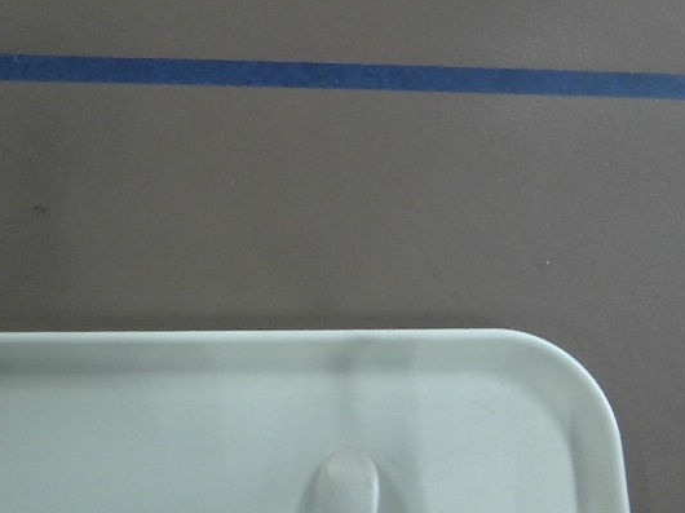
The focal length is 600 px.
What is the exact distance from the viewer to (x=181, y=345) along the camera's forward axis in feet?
0.574

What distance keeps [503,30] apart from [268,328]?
0.136m

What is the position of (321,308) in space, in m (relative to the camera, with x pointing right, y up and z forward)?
(-0.007, -0.016, 0.189)

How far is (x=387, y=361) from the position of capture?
18.2 centimetres

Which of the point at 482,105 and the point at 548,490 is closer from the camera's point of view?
the point at 548,490

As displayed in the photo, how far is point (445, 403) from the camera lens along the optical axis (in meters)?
0.182

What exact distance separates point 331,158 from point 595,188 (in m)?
0.090

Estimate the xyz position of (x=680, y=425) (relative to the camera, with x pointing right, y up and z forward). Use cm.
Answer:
(10.5, -5.3, 19.0)

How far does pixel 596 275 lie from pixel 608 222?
0.019m

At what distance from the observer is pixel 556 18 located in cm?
22.2

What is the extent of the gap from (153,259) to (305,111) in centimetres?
7.1

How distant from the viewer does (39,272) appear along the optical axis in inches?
7.23

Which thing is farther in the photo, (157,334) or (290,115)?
(290,115)

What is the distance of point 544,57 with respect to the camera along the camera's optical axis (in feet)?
0.716

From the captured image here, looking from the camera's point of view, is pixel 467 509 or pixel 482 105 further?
pixel 482 105

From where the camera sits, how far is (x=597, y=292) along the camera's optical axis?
198 mm

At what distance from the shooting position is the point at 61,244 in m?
0.186

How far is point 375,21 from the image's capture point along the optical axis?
0.216 meters

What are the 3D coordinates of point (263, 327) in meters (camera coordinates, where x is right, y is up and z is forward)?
(-0.025, -0.022, 0.186)

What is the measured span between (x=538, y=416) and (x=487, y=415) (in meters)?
0.015
